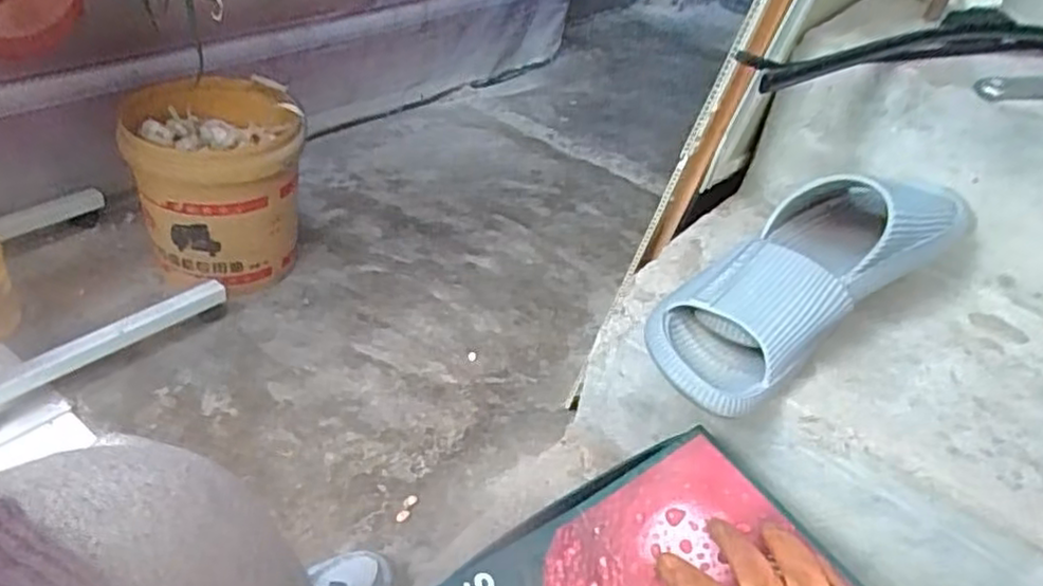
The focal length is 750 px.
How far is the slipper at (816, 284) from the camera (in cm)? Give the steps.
Opposite edges: (681, 394), (937, 185)
Actual size across the view ≈ 25.9 cm
Apparent size = √((937 − 681)² + (394 − 185)²) = 330 px
Distance = focal length × actual size ÷ apparent size = 750 × 25.9 ÷ 330 = 58.9 cm
